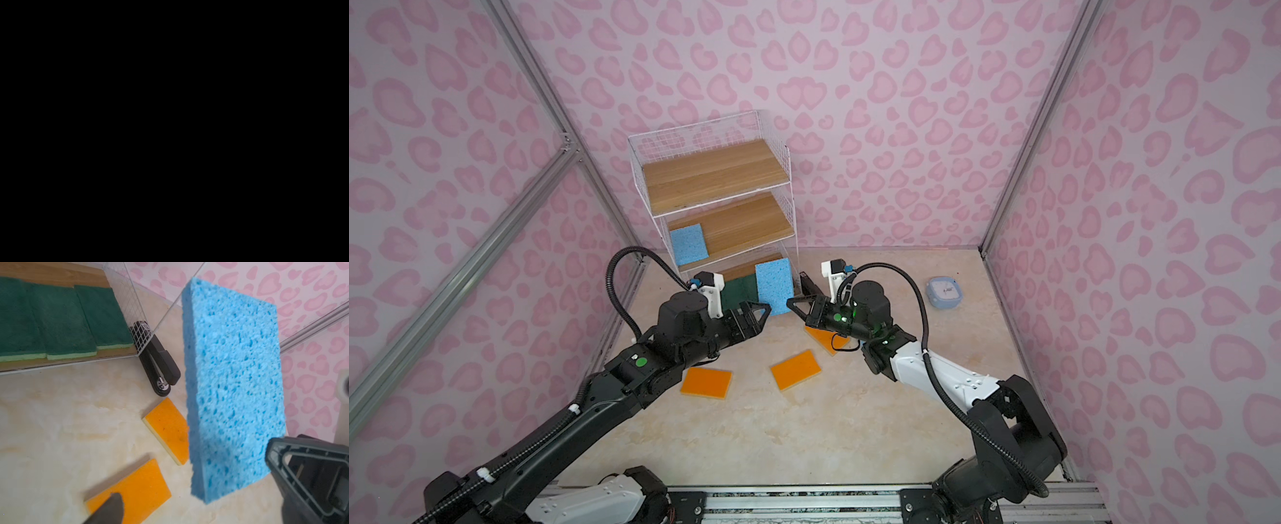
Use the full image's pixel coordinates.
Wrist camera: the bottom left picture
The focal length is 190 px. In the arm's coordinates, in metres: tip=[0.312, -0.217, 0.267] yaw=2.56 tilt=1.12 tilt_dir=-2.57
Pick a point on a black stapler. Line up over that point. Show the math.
Black stapler: at (160, 368)
Spot straight below the gripper: (81, 507)
Error right in the image ≈ 0.075 m
Error up in the image ≈ 0.230 m
Image right, in the arm's axes = (cos(yaw), sin(yaw)) = (cos(2.56), sin(2.56)) = (-0.836, 0.549)
Image up, in the arm's axes = (-sin(yaw), cos(yaw)) = (-0.549, -0.836)
Move = error right · image right + error up · image up = 0.075 · (-0.836, 0.549) + 0.230 · (-0.549, -0.836) = (-0.189, -0.151) m
Target = tip + move = (0.312, -0.217) + (-0.189, -0.151) = (0.123, -0.368) m
Distance to move = √((-0.189)² + (-0.151)²) = 0.242 m
Lined up before moving (within 0.02 m)? 0.242 ≥ 0.02, so no
